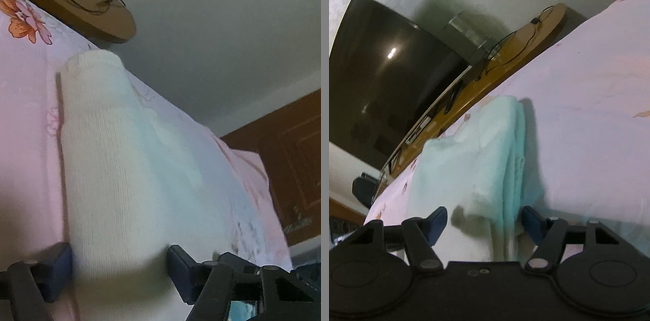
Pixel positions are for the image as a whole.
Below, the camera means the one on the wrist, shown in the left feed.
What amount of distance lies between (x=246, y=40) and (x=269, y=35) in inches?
5.35

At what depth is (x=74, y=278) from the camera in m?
0.122

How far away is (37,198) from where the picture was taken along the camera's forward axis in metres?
0.137

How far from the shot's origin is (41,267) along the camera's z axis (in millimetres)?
94

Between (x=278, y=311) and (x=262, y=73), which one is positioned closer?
(x=278, y=311)

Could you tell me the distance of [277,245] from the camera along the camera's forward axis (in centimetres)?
74.7

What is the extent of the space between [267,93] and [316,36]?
511 millimetres

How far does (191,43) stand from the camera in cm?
119.3

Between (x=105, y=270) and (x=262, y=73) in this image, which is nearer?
(x=105, y=270)

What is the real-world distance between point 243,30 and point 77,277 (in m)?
1.336

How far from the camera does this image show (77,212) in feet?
0.446

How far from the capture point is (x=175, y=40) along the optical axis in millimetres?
1160

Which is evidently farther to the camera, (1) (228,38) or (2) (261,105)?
(2) (261,105)

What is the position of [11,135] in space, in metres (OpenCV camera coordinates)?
(-0.084, -0.016, 0.140)

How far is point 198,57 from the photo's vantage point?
1278 mm

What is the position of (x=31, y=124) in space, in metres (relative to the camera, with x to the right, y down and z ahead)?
(-0.080, -0.024, 0.158)

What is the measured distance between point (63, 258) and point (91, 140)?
0.069 meters
